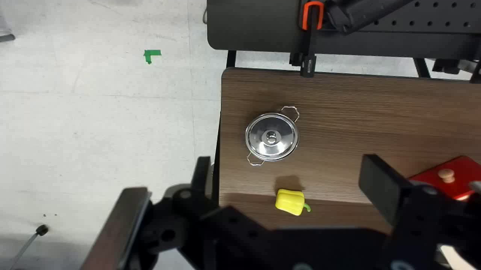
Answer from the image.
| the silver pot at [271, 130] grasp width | 4 inches. |
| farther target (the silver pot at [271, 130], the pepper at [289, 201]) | The pepper. |
